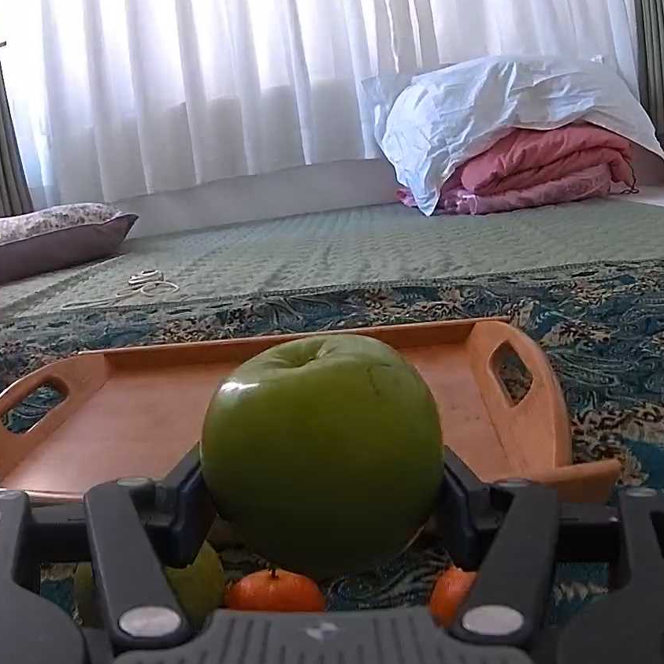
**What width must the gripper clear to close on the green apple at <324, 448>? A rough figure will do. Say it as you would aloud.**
two inches

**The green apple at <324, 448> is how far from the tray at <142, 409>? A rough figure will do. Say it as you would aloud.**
fourteen inches

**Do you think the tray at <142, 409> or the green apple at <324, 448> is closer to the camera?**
the green apple

